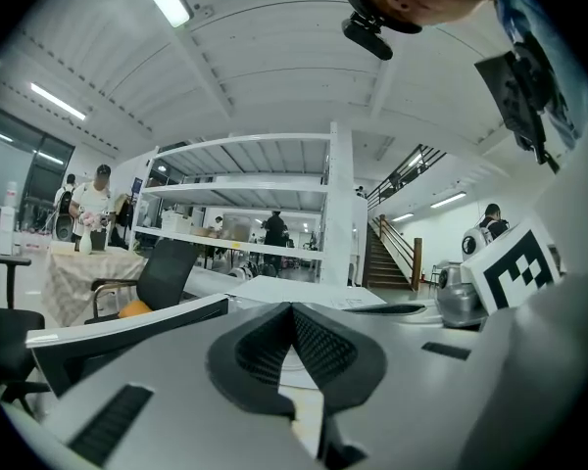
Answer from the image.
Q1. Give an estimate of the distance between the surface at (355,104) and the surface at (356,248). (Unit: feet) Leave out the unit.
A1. 8.9

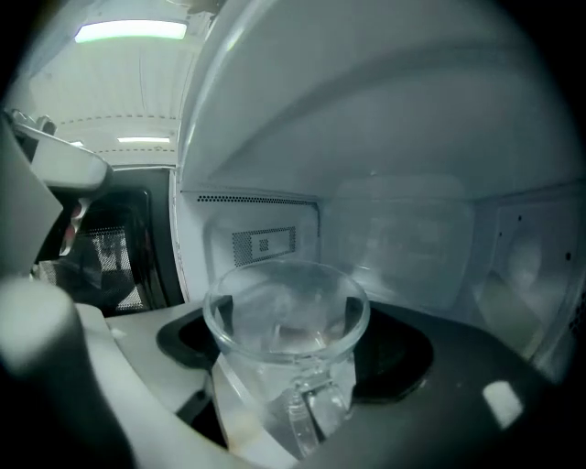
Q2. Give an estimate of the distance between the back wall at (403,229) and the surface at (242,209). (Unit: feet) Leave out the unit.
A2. 0.8

